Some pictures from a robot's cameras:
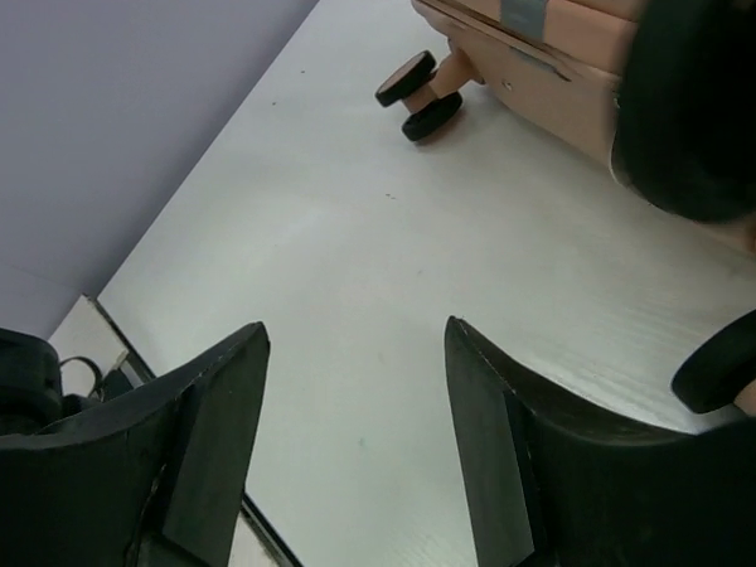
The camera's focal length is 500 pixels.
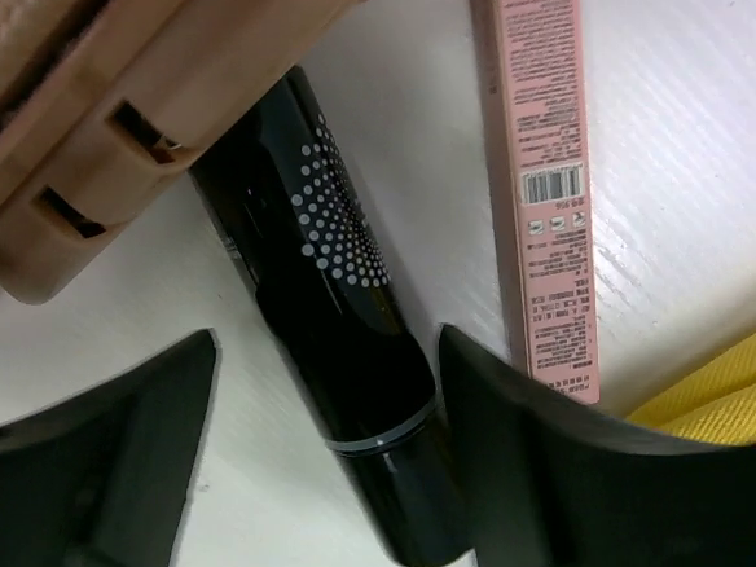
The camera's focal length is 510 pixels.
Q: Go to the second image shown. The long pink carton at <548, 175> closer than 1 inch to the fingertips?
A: no
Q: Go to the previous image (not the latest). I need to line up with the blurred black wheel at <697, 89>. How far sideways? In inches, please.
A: 3.7 inches to the right
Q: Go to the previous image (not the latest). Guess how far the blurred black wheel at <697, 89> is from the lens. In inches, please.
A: roughly 5.2 inches
